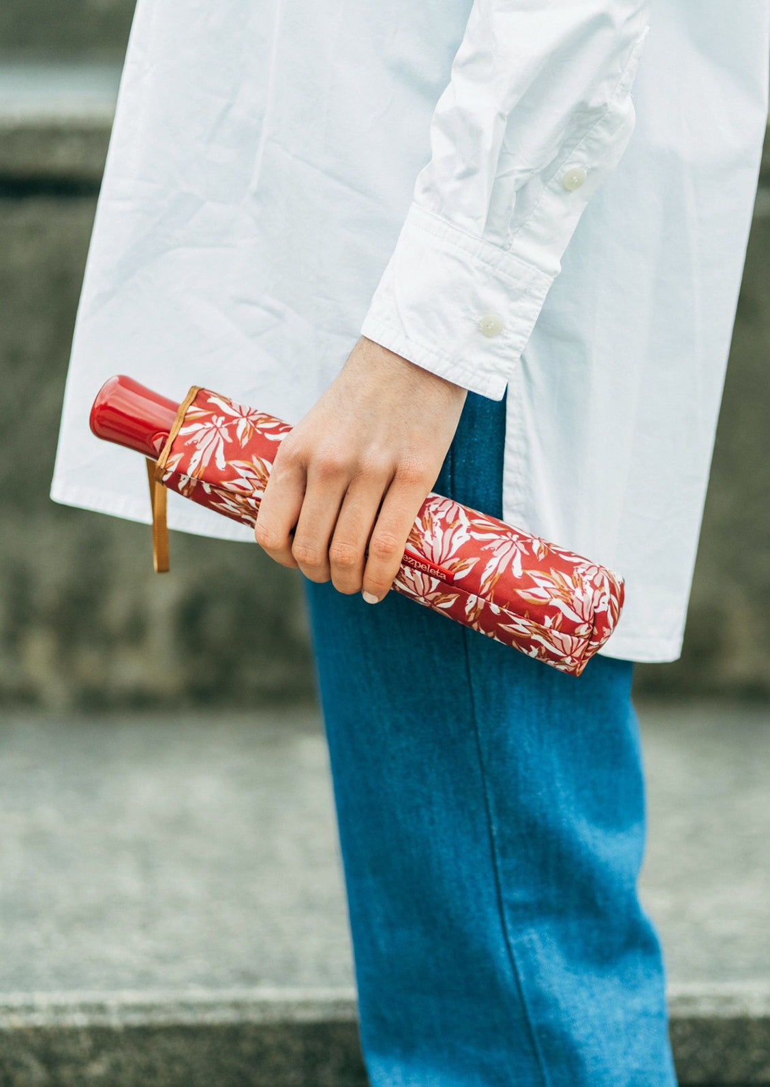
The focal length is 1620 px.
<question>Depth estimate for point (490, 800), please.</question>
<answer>Approximately 86.0 centimeters</answer>
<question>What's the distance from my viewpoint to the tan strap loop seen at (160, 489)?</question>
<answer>Approximately 85.3 centimeters</answer>
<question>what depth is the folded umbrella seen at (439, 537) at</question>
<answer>Approximately 79.1 centimeters</answer>
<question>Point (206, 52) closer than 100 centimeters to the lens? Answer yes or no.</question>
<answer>Yes</answer>
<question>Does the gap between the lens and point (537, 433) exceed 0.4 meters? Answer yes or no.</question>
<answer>Yes</answer>
